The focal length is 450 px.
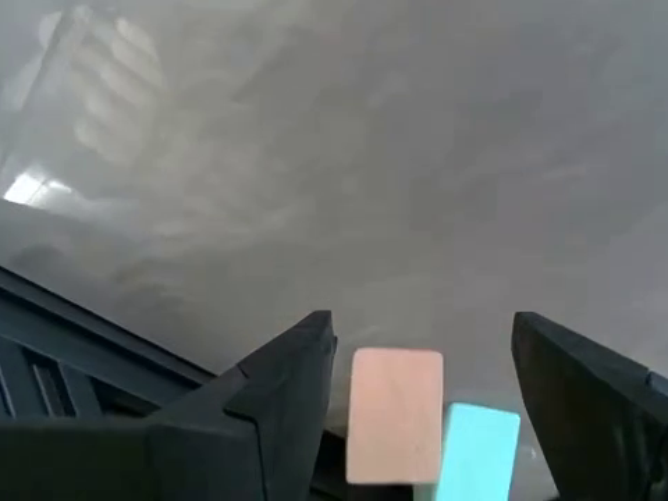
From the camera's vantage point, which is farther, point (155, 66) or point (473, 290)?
point (473, 290)

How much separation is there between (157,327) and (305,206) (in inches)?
2.64

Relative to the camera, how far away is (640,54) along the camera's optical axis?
0.298ft

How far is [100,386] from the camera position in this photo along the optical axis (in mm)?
135

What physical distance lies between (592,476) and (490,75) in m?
0.079

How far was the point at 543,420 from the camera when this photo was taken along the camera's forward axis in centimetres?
8.3

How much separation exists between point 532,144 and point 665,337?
9.2cm

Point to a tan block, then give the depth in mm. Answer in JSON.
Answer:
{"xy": [394, 415], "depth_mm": 135}

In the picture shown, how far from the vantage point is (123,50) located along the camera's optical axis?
0.097 m

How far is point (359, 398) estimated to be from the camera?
0.135 meters

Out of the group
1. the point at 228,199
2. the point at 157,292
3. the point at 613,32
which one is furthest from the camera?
the point at 157,292

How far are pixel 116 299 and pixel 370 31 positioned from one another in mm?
106

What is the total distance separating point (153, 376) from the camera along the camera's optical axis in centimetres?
14.7

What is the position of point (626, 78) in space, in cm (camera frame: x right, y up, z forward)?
(6.4, 3.8, 9.4)

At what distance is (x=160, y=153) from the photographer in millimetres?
111

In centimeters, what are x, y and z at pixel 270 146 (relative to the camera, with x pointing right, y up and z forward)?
(-1.5, 2.4, 10.8)

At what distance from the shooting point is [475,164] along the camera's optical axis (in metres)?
0.108

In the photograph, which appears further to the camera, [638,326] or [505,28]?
[638,326]
